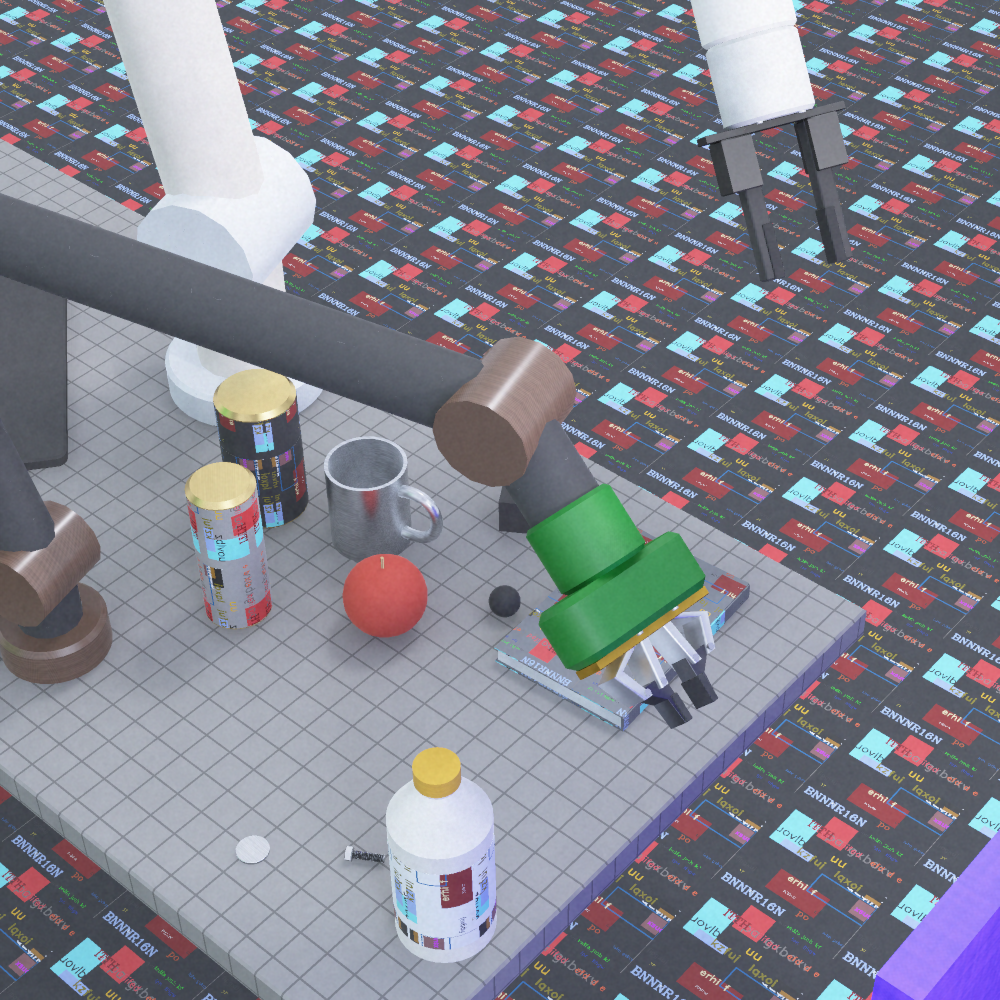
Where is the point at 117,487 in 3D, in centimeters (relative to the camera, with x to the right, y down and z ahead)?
(-32.4, -1.1, 161.2)

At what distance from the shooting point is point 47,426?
165.5 cm

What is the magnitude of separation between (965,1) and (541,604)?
7.947ft

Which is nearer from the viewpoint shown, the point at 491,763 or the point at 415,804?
the point at 415,804

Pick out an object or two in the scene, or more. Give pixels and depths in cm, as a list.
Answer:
- mug (376, 508): 150.0 cm

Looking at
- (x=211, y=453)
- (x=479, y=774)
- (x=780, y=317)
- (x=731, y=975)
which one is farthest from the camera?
(x=780, y=317)

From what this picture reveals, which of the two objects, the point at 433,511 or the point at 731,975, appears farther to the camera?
the point at 731,975

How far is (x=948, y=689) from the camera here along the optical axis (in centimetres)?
225.8

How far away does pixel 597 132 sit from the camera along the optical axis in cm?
320.2

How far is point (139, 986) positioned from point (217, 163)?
2.976 ft

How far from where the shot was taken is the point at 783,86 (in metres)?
1.363

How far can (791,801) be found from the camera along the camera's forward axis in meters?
2.137

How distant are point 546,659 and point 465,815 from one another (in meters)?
0.269

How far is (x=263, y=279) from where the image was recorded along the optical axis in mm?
1578

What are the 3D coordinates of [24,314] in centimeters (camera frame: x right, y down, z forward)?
(-44.5, -17.4, 177.8)

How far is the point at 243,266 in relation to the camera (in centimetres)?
154.5

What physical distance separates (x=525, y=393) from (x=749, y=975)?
1.021m

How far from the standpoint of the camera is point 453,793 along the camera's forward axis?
117.7 centimetres
